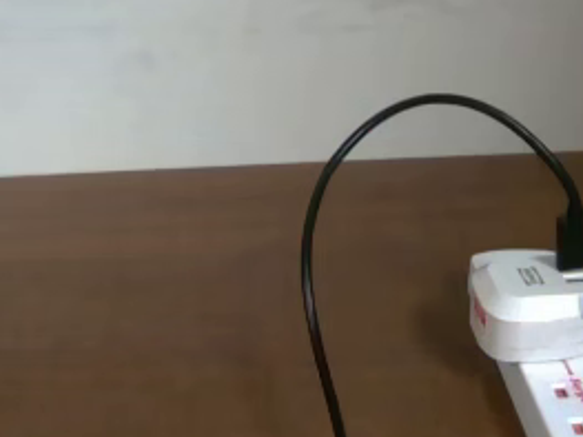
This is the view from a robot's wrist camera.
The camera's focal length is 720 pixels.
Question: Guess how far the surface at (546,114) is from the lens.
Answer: roughly 0.625 metres

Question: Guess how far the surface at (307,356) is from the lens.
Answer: roughly 0.397 metres

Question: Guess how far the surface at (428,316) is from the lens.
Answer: roughly 0.431 metres

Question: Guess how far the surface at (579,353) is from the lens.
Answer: roughly 0.349 metres

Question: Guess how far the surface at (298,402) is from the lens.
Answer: roughly 0.364 metres

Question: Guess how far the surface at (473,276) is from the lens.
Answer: roughly 0.371 metres

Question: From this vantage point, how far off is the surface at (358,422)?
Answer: roughly 0.351 metres

